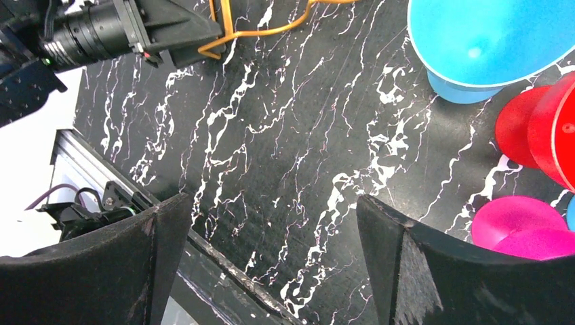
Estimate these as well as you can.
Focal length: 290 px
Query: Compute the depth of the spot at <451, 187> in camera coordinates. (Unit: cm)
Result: About 30.3 cm
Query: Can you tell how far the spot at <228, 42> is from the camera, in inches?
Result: About 16.3 in
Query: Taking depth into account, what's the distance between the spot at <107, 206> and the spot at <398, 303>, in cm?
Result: About 63.0 cm
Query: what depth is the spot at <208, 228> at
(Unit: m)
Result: About 0.470 m
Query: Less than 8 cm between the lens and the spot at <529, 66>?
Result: No
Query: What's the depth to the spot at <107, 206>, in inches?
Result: About 23.0 in
